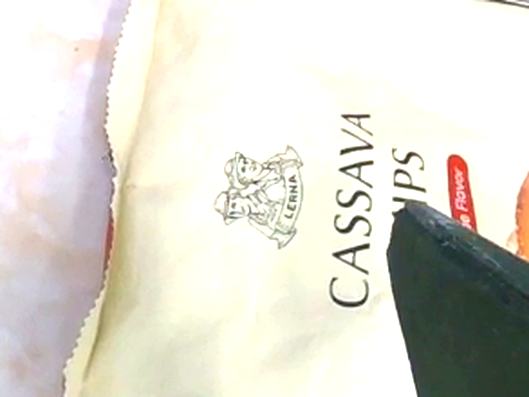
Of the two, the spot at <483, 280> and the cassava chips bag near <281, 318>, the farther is the cassava chips bag near <281, 318>.
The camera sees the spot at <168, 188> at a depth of 25 cm.
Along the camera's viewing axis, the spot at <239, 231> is 24 cm out.
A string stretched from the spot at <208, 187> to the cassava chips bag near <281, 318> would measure 5 cm.
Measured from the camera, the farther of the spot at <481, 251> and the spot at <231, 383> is the spot at <231, 383>.
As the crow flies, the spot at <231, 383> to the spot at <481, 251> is 12 cm.
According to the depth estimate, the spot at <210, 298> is 23 cm from the camera.
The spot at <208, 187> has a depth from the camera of 25 cm.
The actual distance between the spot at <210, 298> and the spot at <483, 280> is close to 13 cm.
